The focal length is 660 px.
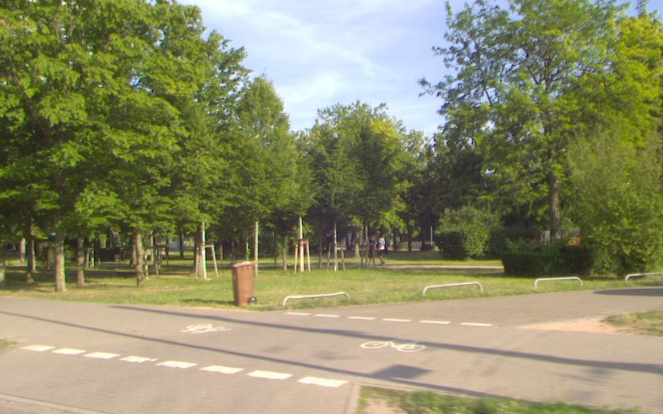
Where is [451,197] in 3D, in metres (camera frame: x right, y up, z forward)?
(9.37, 0.69, 51.74)

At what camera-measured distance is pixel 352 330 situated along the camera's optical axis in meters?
10.2

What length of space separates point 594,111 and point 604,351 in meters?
19.4

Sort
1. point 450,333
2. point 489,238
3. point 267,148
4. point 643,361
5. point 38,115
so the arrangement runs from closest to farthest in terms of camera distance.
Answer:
point 643,361
point 450,333
point 38,115
point 267,148
point 489,238

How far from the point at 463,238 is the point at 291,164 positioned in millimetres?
18484

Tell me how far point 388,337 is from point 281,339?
1.55m

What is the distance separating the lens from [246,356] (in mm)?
8400

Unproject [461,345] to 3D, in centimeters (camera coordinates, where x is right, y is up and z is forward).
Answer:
(175, -179, 879)

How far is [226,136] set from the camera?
23.4m

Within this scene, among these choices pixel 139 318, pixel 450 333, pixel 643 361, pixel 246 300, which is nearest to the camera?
pixel 643 361

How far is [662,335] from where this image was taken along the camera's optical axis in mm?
9222

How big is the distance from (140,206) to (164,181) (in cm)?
406

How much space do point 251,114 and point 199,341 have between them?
55.0 feet

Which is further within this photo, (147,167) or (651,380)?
(147,167)

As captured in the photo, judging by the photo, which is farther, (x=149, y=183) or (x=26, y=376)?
(x=149, y=183)

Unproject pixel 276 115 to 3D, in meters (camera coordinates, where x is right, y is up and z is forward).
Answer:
(-2.17, 3.45, 26.19)

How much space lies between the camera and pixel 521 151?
2898cm

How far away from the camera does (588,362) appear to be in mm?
7587

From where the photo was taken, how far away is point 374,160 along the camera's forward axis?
32849mm

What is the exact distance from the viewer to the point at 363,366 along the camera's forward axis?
7.63 meters

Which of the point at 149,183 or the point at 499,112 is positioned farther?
the point at 499,112

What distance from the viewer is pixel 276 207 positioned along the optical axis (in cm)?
2611

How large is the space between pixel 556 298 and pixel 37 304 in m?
11.9
